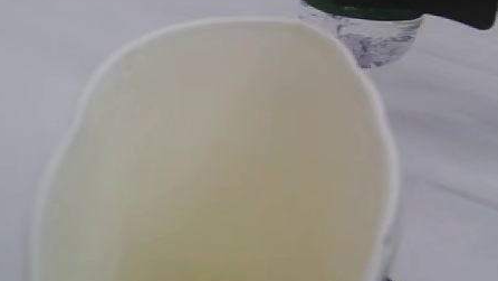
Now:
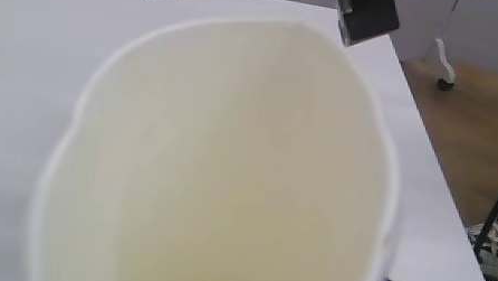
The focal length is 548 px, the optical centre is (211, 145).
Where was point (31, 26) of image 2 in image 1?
[278, 3]
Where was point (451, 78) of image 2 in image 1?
out of view
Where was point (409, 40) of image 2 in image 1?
out of view
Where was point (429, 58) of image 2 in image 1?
out of view
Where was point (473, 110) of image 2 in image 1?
out of view
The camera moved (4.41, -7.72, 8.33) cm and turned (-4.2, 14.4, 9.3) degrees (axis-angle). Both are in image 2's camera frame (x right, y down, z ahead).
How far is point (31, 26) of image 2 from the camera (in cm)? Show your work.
Same point in image 1: (278, 3)
Lens distortion: small
Without the rotation = (278, 3) rotated by (4.2, -14.4, -9.3) degrees = (112, -40)
Shift in x = 112 - 31 = 81 px
Pixels from centre = 112 - 211 = -99 px
Depth = (focal length * move right - pixels from centre * move ahead) / shift = (548 * 4.41 - (-99) * 8.33) / 81 = (2416.68 - (-824.67)) / 81 = 3241.35 / 81 = 40.0 cm
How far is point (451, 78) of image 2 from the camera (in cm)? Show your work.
Same point in image 1: out of view, so can't triangulate
Estimated depth: about 223.6 cm
